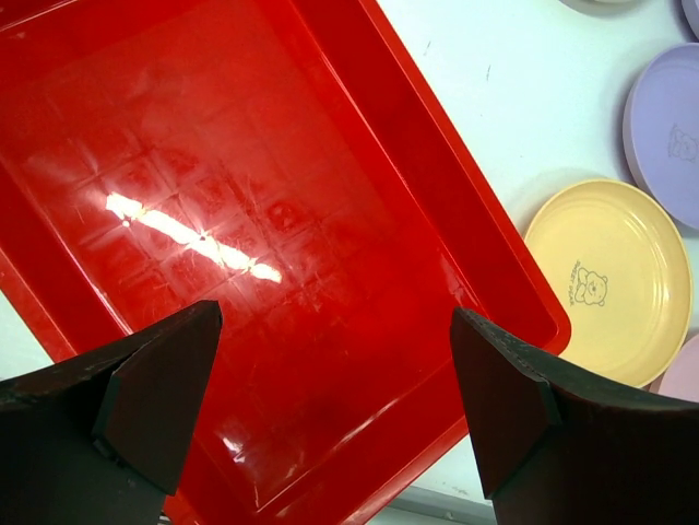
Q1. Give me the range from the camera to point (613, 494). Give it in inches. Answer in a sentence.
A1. Measured from the camera, point (613, 494) is 2.4 inches away.

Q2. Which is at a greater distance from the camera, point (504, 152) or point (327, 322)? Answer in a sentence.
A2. Between point (327, 322) and point (504, 152), the one that lies farther from the camera is point (504, 152).

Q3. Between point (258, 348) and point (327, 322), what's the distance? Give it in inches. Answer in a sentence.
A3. The vector from point (258, 348) to point (327, 322) has a length of 2.2 inches.

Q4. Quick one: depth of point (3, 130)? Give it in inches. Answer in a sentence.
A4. The estimated depth of point (3, 130) from the camera is 11.7 inches.

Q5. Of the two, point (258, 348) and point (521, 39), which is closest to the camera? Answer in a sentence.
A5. Between point (258, 348) and point (521, 39), the one closer to the camera is point (258, 348).

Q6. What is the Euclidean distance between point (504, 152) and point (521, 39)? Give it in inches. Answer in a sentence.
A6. The distance of point (504, 152) from point (521, 39) is about 4.6 inches.

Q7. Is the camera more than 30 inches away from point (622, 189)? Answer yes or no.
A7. no

